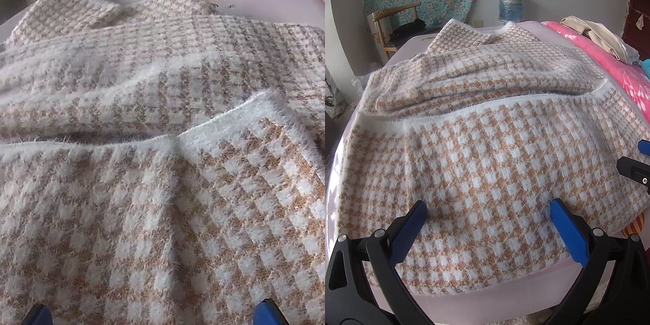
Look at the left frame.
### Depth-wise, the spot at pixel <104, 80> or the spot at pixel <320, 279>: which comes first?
the spot at pixel <320, 279>

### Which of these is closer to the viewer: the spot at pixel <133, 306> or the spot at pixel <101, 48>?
the spot at pixel <133, 306>

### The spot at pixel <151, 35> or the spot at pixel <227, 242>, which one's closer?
the spot at pixel <227, 242>

